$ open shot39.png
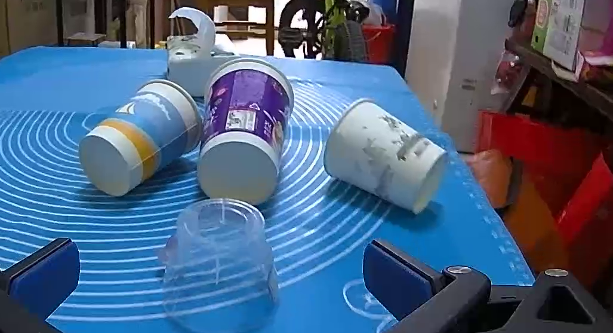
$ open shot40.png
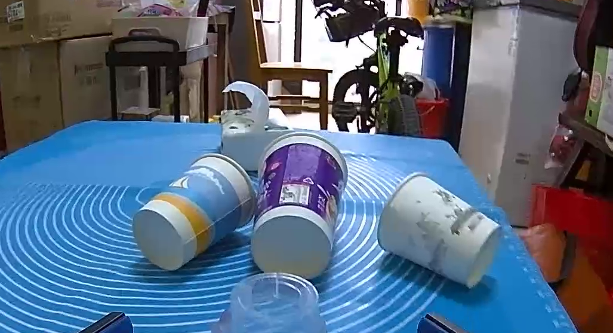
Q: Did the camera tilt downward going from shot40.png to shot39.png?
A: Yes.
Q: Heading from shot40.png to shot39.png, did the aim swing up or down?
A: Down.
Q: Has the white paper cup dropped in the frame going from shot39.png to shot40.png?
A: Yes.
